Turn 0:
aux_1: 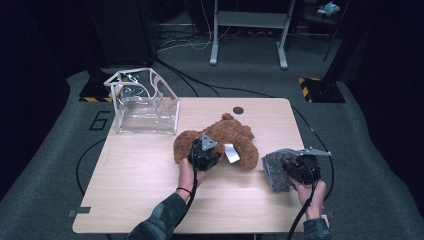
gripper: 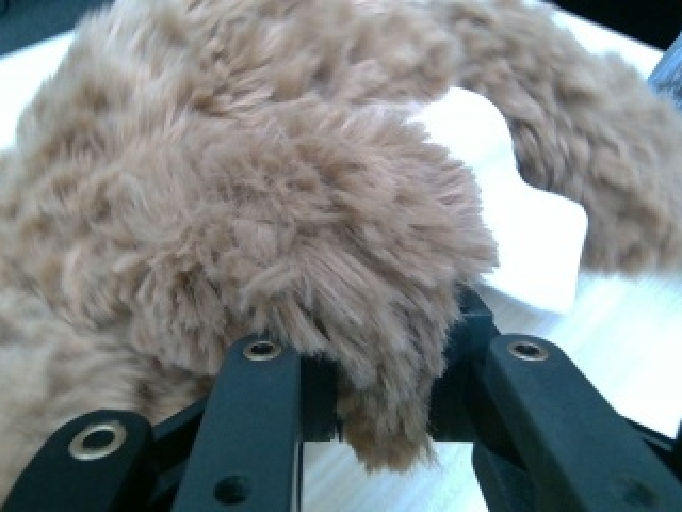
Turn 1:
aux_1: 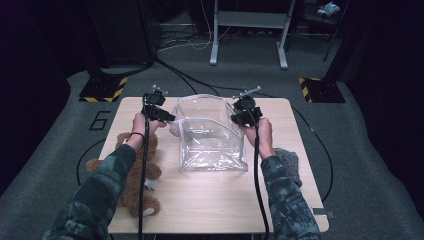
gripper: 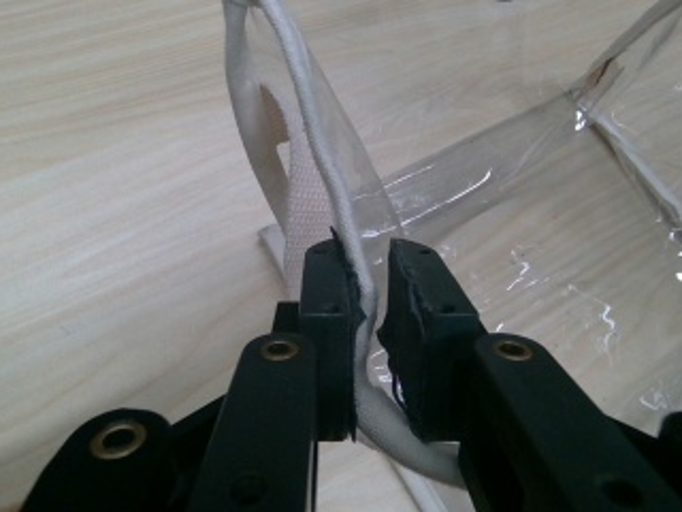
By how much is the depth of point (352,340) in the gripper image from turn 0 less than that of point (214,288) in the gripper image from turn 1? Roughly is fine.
16 cm.

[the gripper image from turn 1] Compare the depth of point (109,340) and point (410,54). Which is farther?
Point (410,54).

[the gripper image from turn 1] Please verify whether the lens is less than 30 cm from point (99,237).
Yep.

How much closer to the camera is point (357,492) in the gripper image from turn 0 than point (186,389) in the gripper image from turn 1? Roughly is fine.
5 cm.

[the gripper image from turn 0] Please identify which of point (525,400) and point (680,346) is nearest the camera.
Point (525,400).

